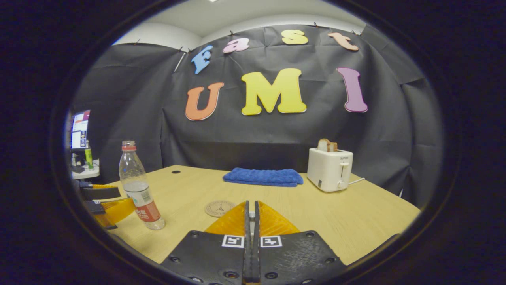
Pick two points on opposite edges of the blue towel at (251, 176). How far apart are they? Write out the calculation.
True size ≈ 37.4 cm
Edge pixels: (223, 176), (302, 178)
Size in the image = sqrt((302 - 223)^2 + (178 - 176)^2) = 79 px
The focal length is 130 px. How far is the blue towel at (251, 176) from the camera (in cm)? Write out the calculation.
Distance = focal length * true size / size in the image = 130 * 37.4 / 79 = 61.5 cm
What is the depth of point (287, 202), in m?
0.362
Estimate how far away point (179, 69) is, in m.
0.881
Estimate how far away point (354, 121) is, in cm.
51.1
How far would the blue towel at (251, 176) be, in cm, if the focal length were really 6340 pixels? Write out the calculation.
Distance = focal length * true size / size in the image = 6340 * 37.4 / 79 = 3001.5 cm
